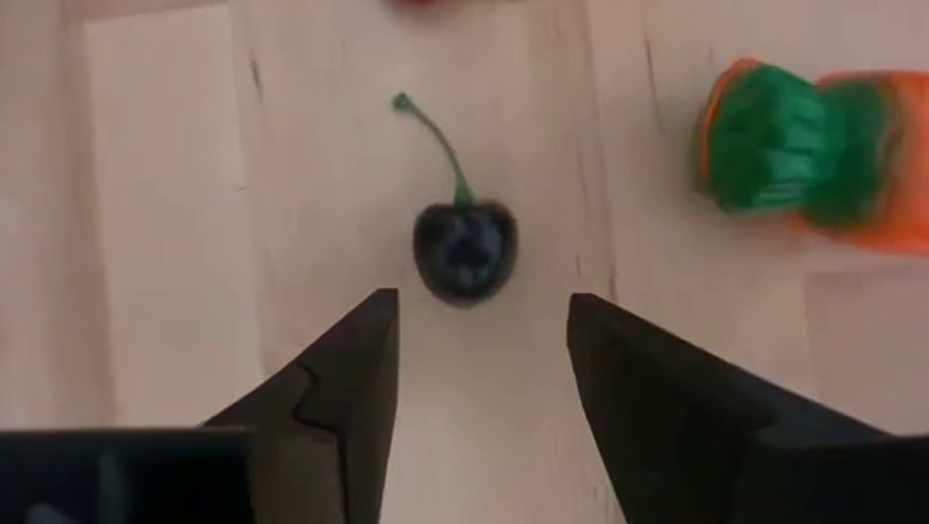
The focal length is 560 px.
> How far would my fingertips travel in a straight line to get to the dark cherry @ [467, 231]?
approx 26 mm
